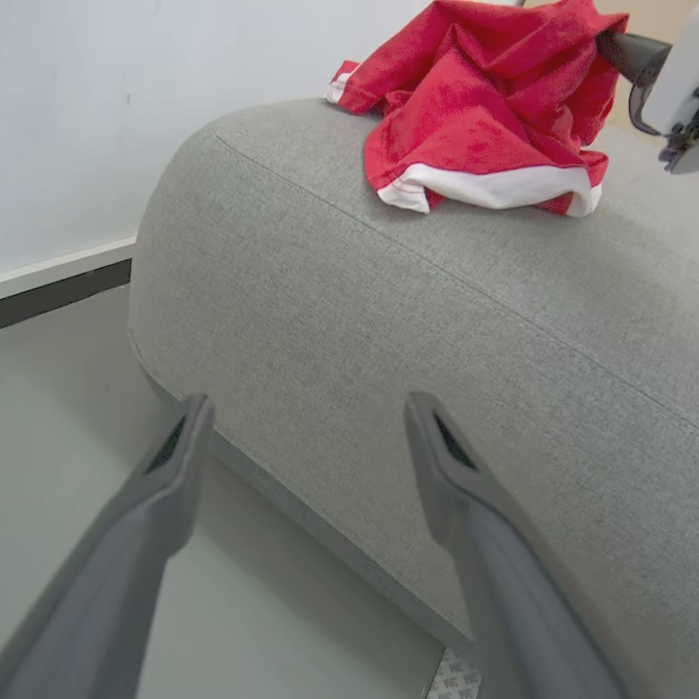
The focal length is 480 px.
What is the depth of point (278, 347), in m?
0.33
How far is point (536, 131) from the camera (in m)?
0.32
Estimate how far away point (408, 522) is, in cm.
33.2
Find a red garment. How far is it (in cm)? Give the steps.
Location: (488, 81)
Edge pixels: (330, 101), (608, 108)
Size in pixels = √((608 - 330)² + (108 - 101)²) = 278 px
True size ≈ 20.0 cm
Depth = focal length · true size / size in pixels = 480 · 20.0 / 278 = 34.5 cm
